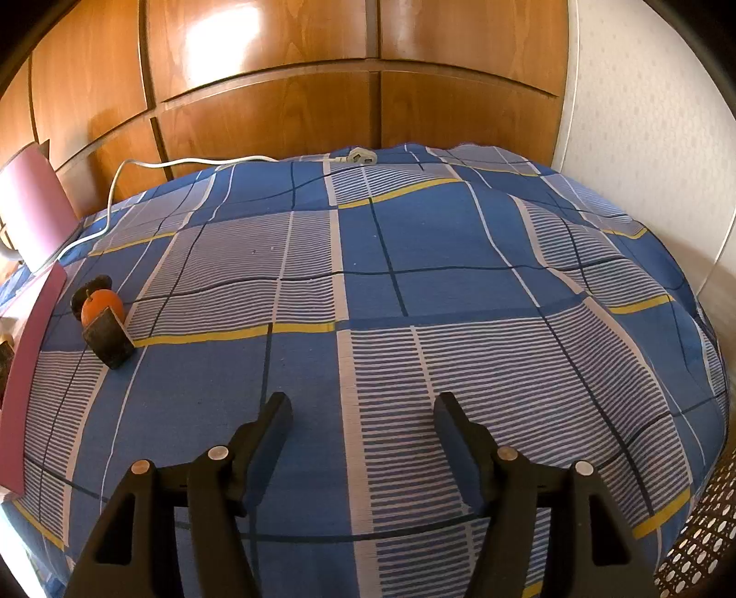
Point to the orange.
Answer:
(102, 301)

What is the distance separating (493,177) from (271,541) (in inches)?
17.41

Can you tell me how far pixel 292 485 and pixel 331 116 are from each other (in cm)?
48.5

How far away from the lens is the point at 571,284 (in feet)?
0.56

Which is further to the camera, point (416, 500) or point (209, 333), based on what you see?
point (209, 333)

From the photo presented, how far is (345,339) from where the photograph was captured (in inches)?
5.93

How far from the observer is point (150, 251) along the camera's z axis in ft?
0.76

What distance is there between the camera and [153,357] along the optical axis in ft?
0.47

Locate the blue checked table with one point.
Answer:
(414, 285)

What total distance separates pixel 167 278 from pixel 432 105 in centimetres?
46.6

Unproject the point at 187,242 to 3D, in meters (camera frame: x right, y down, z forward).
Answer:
(-0.172, -0.078, 0.234)

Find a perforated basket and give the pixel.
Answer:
[699,552]

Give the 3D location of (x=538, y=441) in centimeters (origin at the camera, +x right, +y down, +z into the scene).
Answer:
(8.3, 5.6, 10.5)

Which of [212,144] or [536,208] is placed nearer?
[536,208]

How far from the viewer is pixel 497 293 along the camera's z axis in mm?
176

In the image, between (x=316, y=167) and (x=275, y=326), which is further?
(x=316, y=167)

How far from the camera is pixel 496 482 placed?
0.06 m

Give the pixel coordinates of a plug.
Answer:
[361,157]

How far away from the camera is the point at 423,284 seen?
0.18 metres

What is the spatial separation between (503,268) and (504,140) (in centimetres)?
41.0

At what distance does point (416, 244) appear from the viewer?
0.21m
